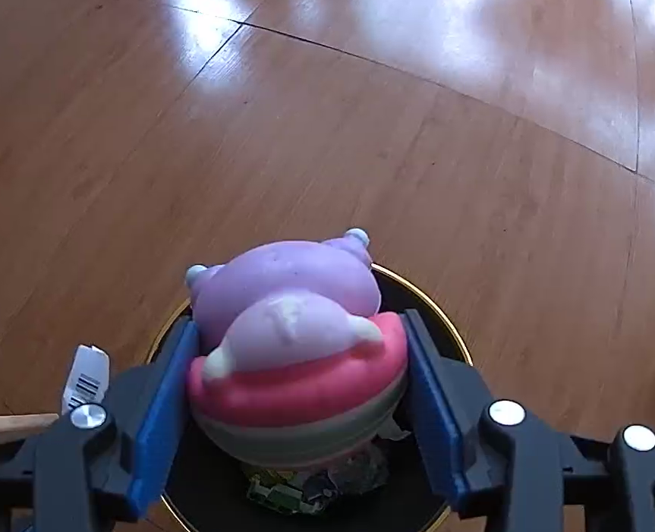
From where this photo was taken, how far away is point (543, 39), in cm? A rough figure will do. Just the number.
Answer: 83
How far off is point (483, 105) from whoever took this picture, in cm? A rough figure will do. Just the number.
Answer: 75
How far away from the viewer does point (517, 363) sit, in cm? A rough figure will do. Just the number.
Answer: 59
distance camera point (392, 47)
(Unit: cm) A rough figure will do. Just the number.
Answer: 81
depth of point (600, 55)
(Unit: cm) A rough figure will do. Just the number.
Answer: 82
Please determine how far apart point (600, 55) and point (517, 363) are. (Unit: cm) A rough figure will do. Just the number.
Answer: 72
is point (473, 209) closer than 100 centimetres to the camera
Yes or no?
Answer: yes
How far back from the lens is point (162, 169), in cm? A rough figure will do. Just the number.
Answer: 70
